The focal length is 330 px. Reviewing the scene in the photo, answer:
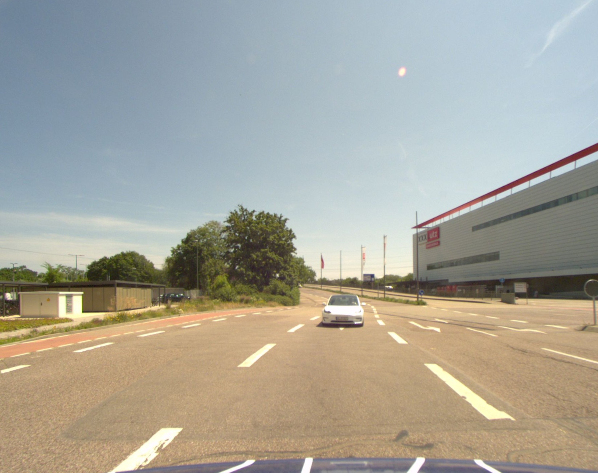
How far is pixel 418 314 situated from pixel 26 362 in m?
25.7

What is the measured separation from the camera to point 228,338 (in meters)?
11.5

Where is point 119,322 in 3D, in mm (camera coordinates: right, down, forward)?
(-9415, 4508, 17138)

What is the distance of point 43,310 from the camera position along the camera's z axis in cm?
2286

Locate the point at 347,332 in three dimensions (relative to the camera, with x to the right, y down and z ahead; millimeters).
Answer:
(2125, 4193, 13974)

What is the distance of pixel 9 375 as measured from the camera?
23.2 ft

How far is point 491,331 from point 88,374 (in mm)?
15627

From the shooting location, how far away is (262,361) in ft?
24.6

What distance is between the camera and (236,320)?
18536mm

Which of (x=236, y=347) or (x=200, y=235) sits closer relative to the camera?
(x=236, y=347)

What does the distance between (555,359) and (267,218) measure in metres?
44.5

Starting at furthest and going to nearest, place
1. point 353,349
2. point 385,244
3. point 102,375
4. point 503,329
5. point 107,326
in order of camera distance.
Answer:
point 385,244
point 107,326
point 503,329
point 353,349
point 102,375

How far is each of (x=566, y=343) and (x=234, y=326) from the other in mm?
13180

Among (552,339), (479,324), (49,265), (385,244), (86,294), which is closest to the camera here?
(552,339)

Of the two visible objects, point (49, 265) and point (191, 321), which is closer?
point (191, 321)

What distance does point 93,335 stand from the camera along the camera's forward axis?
1371 cm

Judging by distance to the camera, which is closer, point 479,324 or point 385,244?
point 479,324

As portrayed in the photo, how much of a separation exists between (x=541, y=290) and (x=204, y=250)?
77762mm

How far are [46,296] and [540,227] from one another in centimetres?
9463

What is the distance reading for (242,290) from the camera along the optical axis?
140 feet

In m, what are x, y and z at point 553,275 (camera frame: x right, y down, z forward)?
(54.16, 8.14, 68.18)

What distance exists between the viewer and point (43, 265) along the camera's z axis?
48.0 m

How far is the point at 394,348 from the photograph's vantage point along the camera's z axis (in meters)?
9.78
